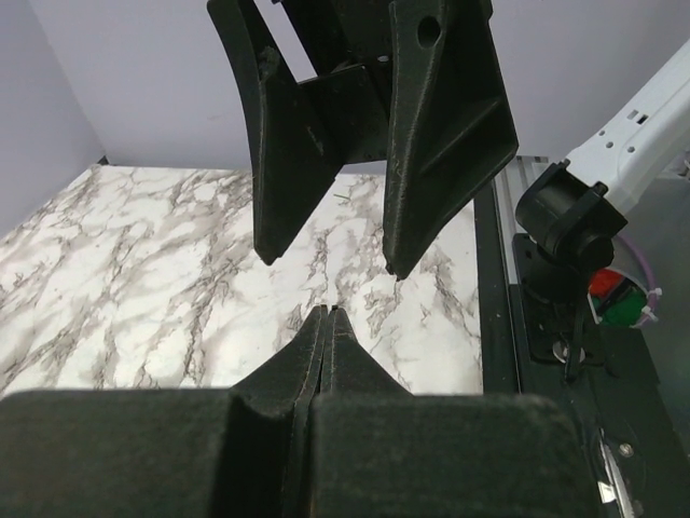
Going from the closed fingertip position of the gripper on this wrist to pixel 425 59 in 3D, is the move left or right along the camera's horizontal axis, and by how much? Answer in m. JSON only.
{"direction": "right", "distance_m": 0.032}

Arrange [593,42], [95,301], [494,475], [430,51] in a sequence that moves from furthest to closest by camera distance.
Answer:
1. [593,42]
2. [95,301]
3. [430,51]
4. [494,475]

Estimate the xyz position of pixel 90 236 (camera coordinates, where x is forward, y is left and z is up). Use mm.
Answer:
(631, 388, 41)

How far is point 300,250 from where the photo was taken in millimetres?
575

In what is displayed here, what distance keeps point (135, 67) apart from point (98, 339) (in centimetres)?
48.0

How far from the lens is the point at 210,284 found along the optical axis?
538 mm

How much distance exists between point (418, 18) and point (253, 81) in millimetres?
85

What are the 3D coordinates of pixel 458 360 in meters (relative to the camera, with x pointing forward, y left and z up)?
(0.431, -0.113, -0.099)

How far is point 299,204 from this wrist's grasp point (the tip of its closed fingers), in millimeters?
77

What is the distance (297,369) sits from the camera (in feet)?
0.30

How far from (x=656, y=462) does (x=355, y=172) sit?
552 millimetres

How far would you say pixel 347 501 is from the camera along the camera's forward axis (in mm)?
28

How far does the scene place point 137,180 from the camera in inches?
29.33

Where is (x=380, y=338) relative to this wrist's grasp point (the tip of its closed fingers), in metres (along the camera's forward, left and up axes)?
(0.310, -0.041, -0.062)

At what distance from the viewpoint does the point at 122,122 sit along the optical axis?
0.79 m

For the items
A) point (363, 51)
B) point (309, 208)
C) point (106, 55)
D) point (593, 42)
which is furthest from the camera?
point (106, 55)

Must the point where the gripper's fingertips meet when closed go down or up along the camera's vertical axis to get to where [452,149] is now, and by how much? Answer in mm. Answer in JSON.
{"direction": "up", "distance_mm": 61}

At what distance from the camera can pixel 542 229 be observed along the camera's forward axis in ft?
1.32

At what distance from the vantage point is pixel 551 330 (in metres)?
0.44

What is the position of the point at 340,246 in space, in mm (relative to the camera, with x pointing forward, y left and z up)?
(576, 10, 24)

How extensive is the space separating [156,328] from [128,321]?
4.1 cm

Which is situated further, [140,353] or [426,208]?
[140,353]

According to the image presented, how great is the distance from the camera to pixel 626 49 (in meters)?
0.57

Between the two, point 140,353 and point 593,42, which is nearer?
point 140,353

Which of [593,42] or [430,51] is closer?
[430,51]

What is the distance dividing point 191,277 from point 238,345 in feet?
0.46

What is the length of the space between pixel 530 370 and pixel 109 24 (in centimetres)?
78.3
